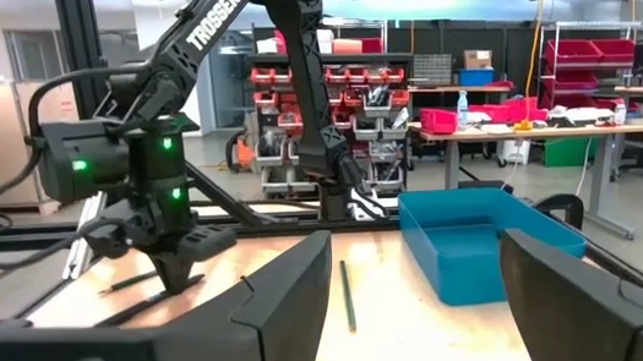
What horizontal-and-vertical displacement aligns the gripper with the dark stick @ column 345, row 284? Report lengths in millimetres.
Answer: Translate 51 mm left and 252 mm down.
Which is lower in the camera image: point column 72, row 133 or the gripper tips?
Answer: The gripper tips are lower in the camera image.
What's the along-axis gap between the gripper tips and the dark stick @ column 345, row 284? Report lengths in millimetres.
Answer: 334 mm in the pointing direction.
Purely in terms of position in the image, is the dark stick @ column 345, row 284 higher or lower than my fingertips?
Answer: In the image, the dark stick @ column 345, row 284 appears lower than the fingertips.
